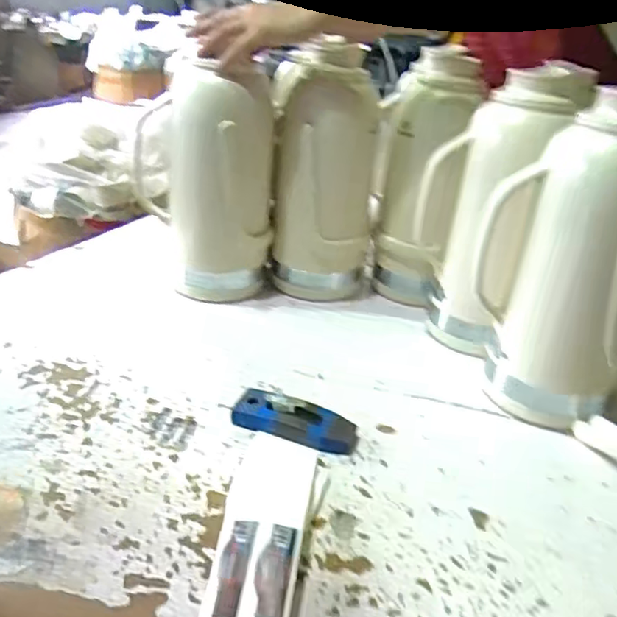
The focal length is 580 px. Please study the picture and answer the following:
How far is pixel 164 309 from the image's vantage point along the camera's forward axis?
0.878 meters

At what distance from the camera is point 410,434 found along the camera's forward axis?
66.7 centimetres

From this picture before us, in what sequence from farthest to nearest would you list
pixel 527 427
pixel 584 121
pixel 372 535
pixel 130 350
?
pixel 130 350 > pixel 527 427 > pixel 584 121 > pixel 372 535

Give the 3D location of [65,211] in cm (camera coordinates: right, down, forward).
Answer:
(-66.8, -26.6, 160.4)

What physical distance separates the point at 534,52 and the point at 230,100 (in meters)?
0.482

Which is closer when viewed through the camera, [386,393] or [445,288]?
[386,393]

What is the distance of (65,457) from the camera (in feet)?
1.921

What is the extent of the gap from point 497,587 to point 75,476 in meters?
0.399

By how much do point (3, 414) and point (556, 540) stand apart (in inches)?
22.71

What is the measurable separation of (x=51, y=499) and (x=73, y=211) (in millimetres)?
1226

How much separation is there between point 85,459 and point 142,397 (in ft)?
0.376

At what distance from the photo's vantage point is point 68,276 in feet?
2.983

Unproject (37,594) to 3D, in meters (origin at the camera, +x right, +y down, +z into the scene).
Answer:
(-0.210, 0.222, 0.453)

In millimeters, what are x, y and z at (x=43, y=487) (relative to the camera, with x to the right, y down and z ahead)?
(-248, 168, 547)

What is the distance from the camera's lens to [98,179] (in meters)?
1.581

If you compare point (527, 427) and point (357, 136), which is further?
point (357, 136)

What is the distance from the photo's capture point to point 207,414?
67.2 cm

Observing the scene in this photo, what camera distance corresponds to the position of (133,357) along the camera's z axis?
2.485ft

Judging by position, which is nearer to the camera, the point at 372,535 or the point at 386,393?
the point at 372,535

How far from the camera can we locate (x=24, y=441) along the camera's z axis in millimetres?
598

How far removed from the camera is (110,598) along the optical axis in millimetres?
454

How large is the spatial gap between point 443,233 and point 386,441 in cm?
31.5

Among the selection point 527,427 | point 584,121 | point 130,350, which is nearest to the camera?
point 584,121
